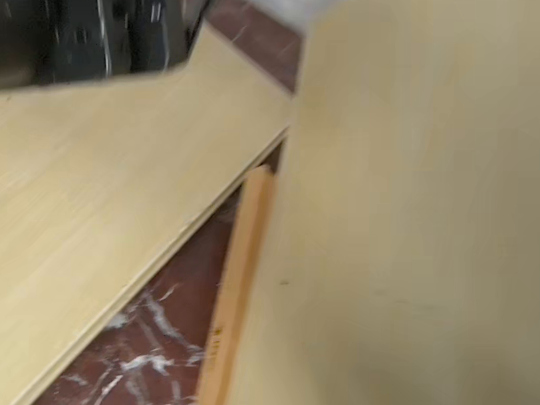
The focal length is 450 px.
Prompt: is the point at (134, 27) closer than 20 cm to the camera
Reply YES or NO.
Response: YES.

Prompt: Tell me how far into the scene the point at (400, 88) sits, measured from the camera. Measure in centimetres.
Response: Around 35 cm.

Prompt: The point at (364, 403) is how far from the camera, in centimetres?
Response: Around 26 cm.

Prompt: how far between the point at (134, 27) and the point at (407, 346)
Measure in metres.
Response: Around 0.19 m.

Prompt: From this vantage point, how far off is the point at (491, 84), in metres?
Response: Around 0.30 m.

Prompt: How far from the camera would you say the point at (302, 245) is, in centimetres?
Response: Around 34 cm.

